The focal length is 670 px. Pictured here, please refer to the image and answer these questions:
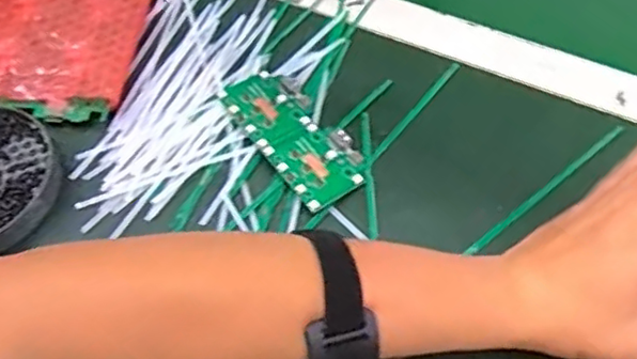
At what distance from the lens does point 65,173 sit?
0.463 meters

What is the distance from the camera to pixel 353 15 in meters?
0.528

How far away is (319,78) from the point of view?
49.7cm

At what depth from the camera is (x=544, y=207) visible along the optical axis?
43.2cm

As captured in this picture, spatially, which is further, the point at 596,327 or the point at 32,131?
the point at 32,131

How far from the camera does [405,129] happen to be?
0.476 metres

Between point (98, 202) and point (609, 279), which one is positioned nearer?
point (609, 279)

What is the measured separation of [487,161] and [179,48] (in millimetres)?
250

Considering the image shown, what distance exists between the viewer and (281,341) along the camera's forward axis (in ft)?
0.986

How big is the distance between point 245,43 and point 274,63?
0.118 ft

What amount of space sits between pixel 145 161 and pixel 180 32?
120mm

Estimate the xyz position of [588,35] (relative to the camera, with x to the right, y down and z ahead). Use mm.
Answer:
(380, -203, 945)

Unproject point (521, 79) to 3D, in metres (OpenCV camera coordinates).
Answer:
(0.149, -0.073, 0.493)

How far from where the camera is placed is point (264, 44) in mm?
518

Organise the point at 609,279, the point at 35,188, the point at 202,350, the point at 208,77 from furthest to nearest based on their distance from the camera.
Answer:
1. the point at 208,77
2. the point at 35,188
3. the point at 609,279
4. the point at 202,350

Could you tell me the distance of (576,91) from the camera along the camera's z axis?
48.5 centimetres

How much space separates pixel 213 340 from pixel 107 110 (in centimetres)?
25.9

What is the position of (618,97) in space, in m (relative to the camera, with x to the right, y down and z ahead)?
(0.214, -0.058, 0.477)

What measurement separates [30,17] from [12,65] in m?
0.052

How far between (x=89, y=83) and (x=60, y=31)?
0.220 ft

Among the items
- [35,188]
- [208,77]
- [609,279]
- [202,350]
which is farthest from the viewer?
[208,77]

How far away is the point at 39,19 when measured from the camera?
53.4cm

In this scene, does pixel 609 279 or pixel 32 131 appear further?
pixel 32 131
